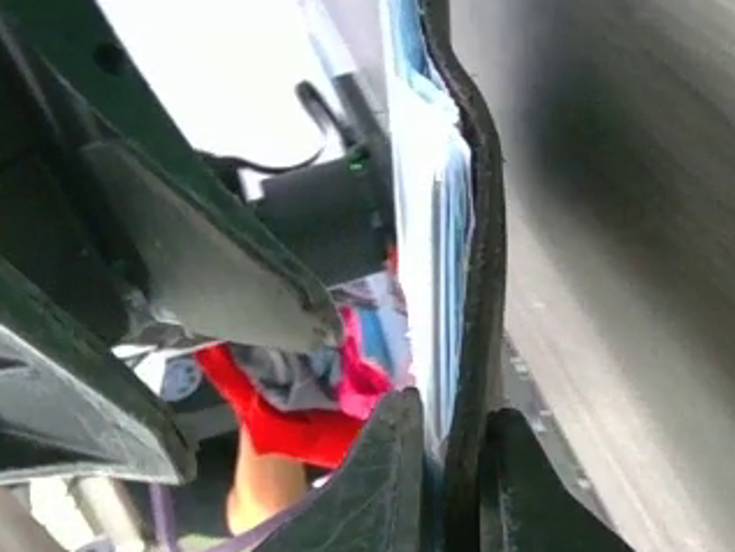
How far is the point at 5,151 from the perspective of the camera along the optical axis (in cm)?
23.0

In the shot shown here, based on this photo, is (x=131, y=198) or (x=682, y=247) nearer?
(x=682, y=247)

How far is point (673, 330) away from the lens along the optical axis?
190 mm

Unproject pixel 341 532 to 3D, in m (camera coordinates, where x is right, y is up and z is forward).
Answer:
(-0.002, -0.024, 0.093)

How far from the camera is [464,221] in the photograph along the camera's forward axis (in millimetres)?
136

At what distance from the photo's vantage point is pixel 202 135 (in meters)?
0.810

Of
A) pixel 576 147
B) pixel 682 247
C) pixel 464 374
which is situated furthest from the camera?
pixel 576 147

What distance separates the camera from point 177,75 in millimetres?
776

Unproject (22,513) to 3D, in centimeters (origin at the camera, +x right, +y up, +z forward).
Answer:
(-31.6, -22.0, 95.9)

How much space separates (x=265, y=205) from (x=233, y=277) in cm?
29.8

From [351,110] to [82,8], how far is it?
1.083ft

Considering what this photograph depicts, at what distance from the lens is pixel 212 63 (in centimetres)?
77.8

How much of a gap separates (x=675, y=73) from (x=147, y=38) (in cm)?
64.8

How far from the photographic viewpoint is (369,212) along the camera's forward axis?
1.624ft

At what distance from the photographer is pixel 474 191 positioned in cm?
13.7

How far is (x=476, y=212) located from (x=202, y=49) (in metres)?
0.667

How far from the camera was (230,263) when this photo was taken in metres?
0.209

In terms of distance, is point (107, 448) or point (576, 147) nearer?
point (107, 448)

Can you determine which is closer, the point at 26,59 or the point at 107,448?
the point at 107,448

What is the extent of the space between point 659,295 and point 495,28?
0.315 feet

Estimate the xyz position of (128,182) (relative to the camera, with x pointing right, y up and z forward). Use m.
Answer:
(-0.049, 0.020, 0.217)

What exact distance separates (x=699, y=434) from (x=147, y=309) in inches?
5.05

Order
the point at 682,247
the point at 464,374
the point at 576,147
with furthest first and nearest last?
the point at 576,147 → the point at 682,247 → the point at 464,374
